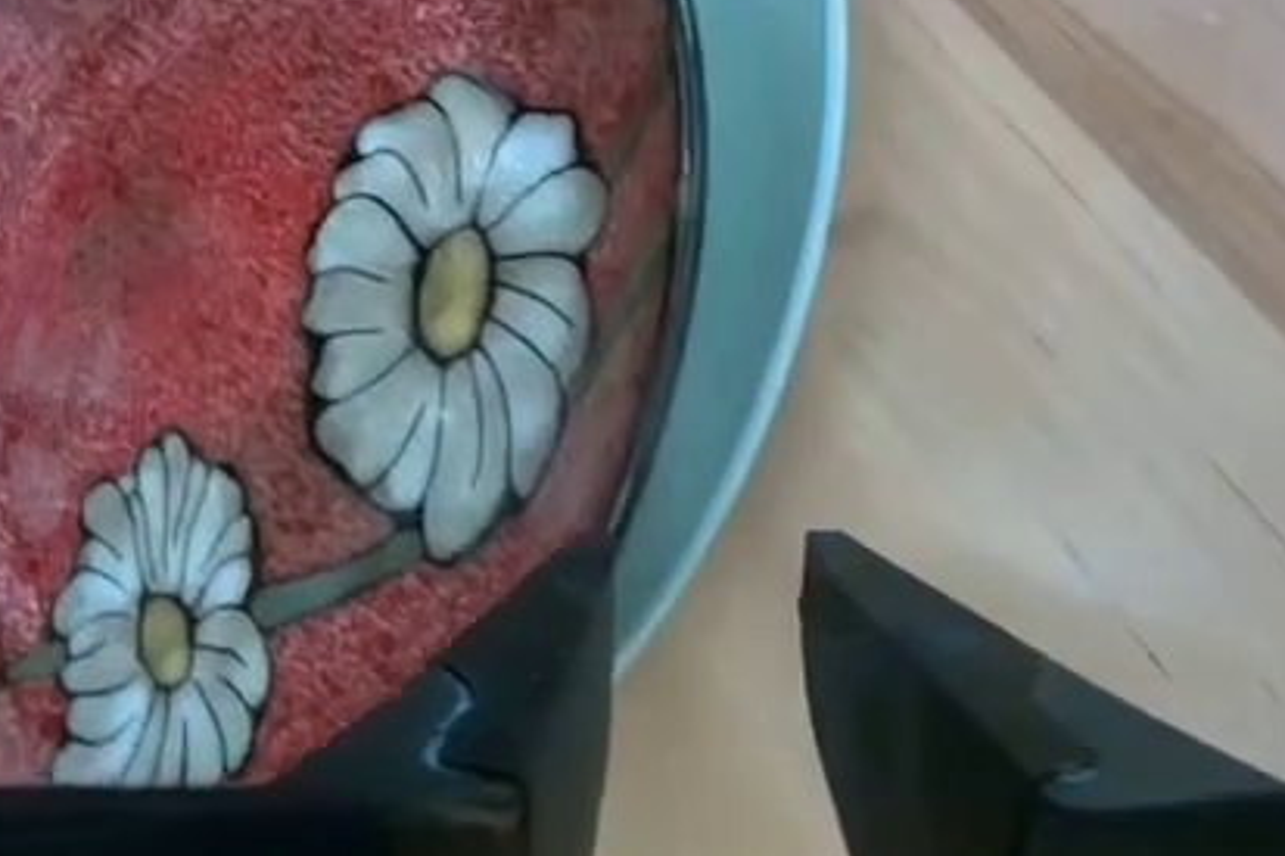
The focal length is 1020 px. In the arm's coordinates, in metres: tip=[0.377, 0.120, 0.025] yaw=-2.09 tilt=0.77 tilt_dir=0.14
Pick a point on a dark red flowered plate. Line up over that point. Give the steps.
Dark red flowered plate: pixel (247, 350)
Going straight down, the gripper lands at: (854, 589)
Offset right in the picture ≈ -0.097 m
Offset up in the picture ≈ 0.041 m
Picture right, in the arm's axes = (cos(yaw), sin(yaw)) = (cos(-2.09), sin(-2.09)) = (-0.496, -0.868)
Picture up, in the arm's axes = (-sin(yaw), cos(yaw)) = (0.868, -0.496)
Move = offset right · picture right + offset up · picture up = -0.097 · (-0.496, -0.868) + 0.041 · (0.868, -0.496) = (0.084, 0.064) m
Goal = tip + move = (0.377, 0.120) + (0.084, 0.064) = (0.461, 0.184) m
Distance to move = √(0.084² + 0.064²) = 0.106 m
Lined up before moving (within 0.02 m)? 0.106 ≥ 0.02, so no
